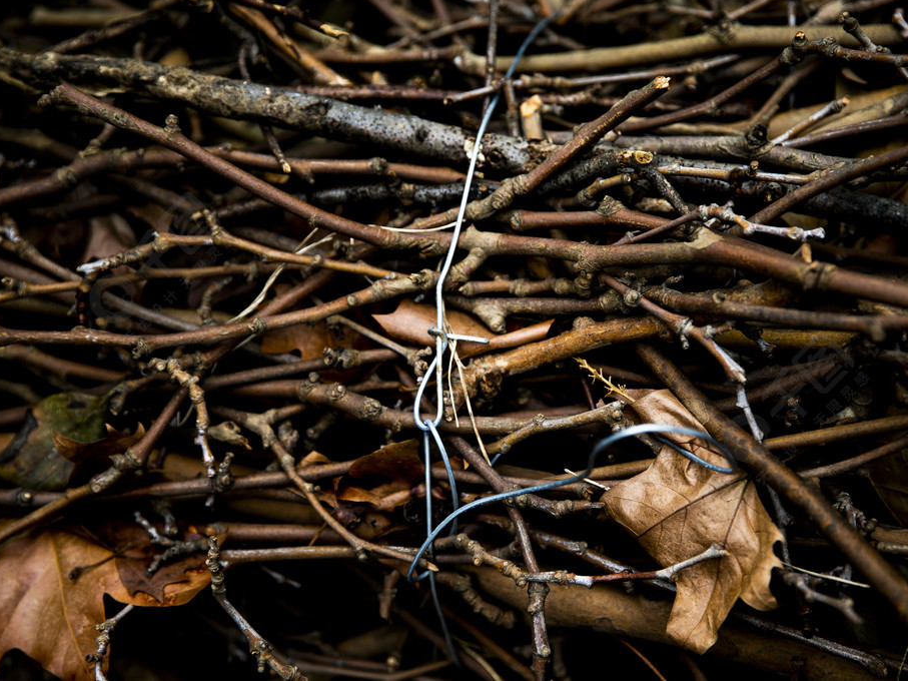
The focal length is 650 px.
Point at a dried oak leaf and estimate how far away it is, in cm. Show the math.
Location: (694, 525)
Edge pixels: (647, 392), (717, 638)
Apparent size = sqrt((717 - 647)**2 + (638 - 392)**2) = 256 px
Real size ~ 10.5 cm
Distance = focal length * real size / apparent size = 650 * 10.5 / 256 = 26.7 cm
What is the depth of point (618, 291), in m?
0.284
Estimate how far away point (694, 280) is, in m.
0.317
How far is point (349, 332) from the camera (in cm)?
34.6
